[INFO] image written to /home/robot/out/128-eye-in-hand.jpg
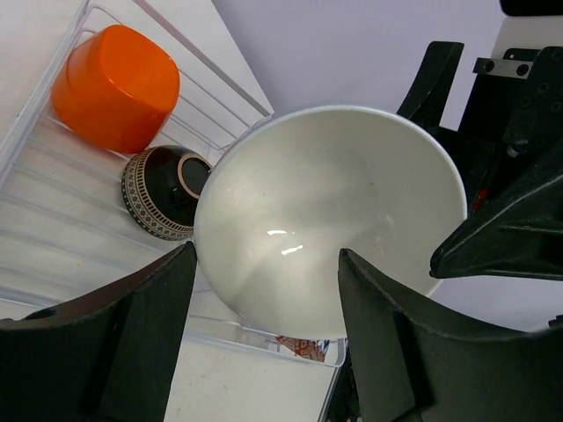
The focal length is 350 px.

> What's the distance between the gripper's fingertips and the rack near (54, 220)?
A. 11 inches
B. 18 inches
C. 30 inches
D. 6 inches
A
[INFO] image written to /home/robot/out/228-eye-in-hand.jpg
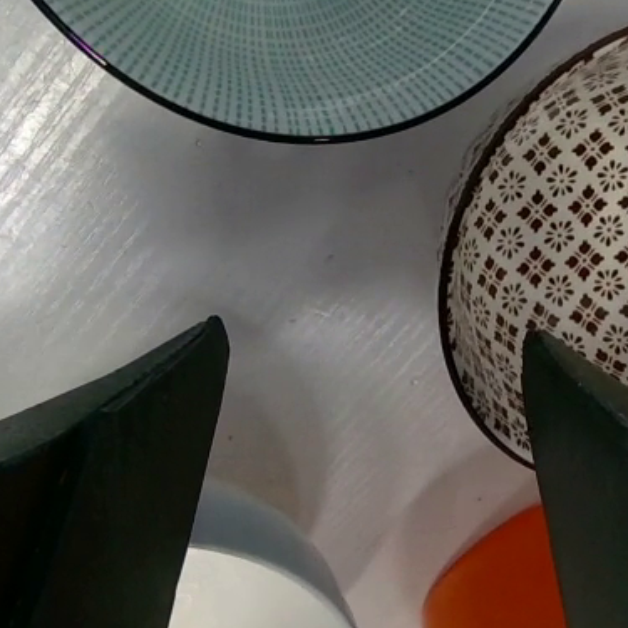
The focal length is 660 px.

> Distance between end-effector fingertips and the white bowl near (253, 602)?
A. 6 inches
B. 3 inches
B
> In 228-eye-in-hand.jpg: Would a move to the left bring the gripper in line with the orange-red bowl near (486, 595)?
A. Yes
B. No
B
